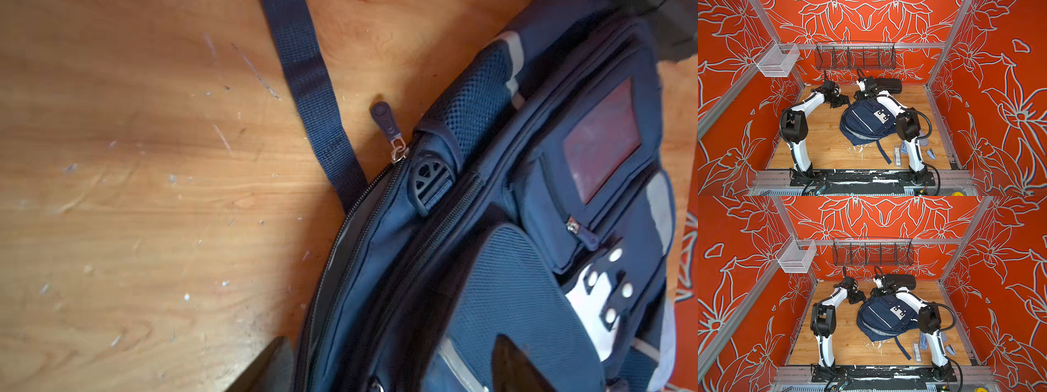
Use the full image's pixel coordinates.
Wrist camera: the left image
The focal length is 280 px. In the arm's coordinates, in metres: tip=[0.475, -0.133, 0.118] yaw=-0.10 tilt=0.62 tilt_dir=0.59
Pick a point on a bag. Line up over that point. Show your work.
Bag: at (523, 210)
Where the gripper would land: (322, 276)
Error right in the picture: about 0.141 m
Error up in the picture: about 0.029 m
Picture right, in the arm's axes = (cos(yaw), sin(yaw)) = (cos(-0.10), sin(-0.10)) = (0.995, -0.100)
Picture up, in the arm's axes = (-sin(yaw), cos(yaw)) = (0.100, 0.995)
Move = error right * picture right + error up * picture up = 0.141 * (0.995, -0.100) + 0.029 * (0.100, 0.995) = (0.143, 0.015) m
Target = tip + move = (0.475, -0.133) + (0.143, 0.015) = (0.618, -0.118) m
Distance to move = sqrt(0.143^2 + 0.015^2) = 0.144 m
Lined up already (within 0.02 m)? 0.144 >= 0.02, so no
